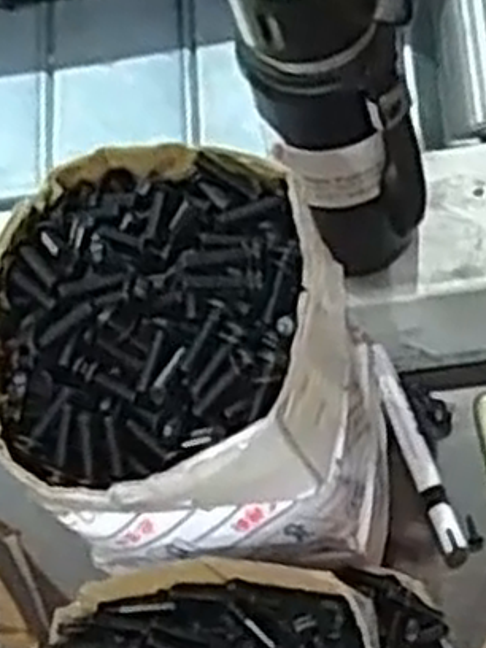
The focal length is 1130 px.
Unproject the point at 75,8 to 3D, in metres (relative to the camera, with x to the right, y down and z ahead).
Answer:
(-0.108, -0.205, 0.806)

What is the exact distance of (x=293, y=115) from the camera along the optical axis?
1.801 ft

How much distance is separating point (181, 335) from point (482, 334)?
0.976ft

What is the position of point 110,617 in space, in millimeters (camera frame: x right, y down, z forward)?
(-63, 138, 531)

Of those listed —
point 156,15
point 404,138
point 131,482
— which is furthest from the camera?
point 156,15

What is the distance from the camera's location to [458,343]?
71.9 centimetres

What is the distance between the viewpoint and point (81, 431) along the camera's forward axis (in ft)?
1.516

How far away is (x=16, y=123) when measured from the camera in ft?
2.613

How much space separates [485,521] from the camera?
0.659m

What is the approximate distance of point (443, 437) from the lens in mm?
685

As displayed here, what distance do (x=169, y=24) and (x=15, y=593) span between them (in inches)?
15.20

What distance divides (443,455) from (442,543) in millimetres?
56

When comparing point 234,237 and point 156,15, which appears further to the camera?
point 156,15

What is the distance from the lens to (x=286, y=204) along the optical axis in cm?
49.3

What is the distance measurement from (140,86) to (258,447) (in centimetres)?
38.8

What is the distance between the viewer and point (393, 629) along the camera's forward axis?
0.570 m

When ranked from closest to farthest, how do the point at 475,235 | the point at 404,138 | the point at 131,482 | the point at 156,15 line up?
the point at 131,482 < the point at 404,138 < the point at 475,235 < the point at 156,15

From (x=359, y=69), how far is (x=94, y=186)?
13.0 centimetres

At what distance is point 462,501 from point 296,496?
193 mm

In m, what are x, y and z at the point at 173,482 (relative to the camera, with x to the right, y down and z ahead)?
(-0.028, 0.063, 0.453)

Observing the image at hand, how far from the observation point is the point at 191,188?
506 mm
